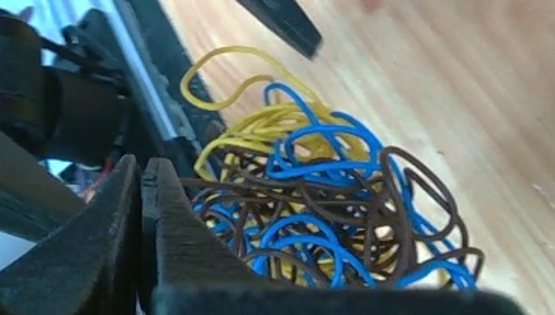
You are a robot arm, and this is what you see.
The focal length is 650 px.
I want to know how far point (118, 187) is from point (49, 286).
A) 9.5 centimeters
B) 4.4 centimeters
B) 4.4 centimeters
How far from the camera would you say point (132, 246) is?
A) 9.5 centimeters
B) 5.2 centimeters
A) 9.5 centimeters
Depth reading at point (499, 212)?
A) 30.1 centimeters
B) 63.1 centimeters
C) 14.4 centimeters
A) 30.1 centimeters
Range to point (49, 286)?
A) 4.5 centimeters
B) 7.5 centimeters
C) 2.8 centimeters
B) 7.5 centimeters
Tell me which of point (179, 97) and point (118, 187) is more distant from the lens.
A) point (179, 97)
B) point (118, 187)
A) point (179, 97)
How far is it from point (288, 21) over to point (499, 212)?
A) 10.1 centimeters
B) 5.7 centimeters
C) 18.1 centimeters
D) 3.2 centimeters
C) 18.1 centimeters
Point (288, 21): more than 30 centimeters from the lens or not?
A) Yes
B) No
B) No
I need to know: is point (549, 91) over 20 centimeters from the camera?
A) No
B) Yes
B) Yes
